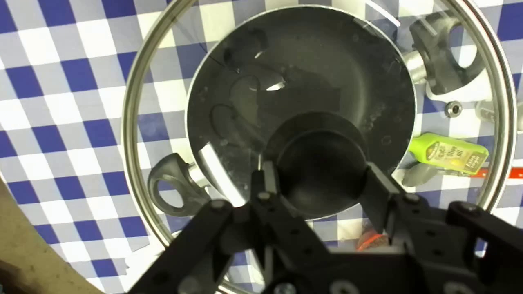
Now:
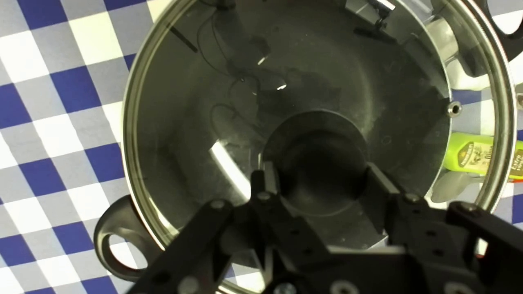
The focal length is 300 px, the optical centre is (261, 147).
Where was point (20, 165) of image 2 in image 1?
[84, 122]
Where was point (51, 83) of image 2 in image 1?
[117, 61]
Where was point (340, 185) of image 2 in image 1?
moved
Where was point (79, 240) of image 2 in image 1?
[120, 185]
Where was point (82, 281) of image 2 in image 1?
[120, 218]
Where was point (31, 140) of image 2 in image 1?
[95, 104]
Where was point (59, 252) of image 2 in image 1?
[105, 193]
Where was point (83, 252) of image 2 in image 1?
[123, 196]
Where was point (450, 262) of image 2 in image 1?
on the gripper
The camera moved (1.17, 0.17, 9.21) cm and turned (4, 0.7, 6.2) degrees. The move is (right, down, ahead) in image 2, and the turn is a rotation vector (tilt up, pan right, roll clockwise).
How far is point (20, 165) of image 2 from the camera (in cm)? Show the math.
In image 1: (84, 122)
Lens distortion: small
Without the rotation = (84, 122) rotated by (-4, -0.7, -6.2) degrees = (79, 162)
Disparity in x = 79 − 20 = 59 px
Pixels from centre = 79 − 261 = -182 px
Depth = (focal length × move right − pixels from centre × move ahead) ÷ disparity = (300 × 1.17 − (-182) × 9.21) ÷ 59 = (351 − (-1676.22)) ÷ 59 = 2027.22 ÷ 59 = 34.4 cm
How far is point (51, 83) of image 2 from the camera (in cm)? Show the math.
In image 1: (117, 61)
Lens distortion: small
Without the rotation = (117, 61) rotated by (-4, -0.7, -6.2) degrees = (107, 99)
Disparity in x = 107 − 51 = 56 px
Pixels from centre = 107 − 261 = -154 px
Depth = (focal length × move right − pixels from centre × move ahead) ÷ disparity = (300 × 1.17 − (-154) × 9.21) ÷ 56 = (351 − (-1418.34)) ÷ 56 = 1769.34 ÷ 56 = 31.6 cm
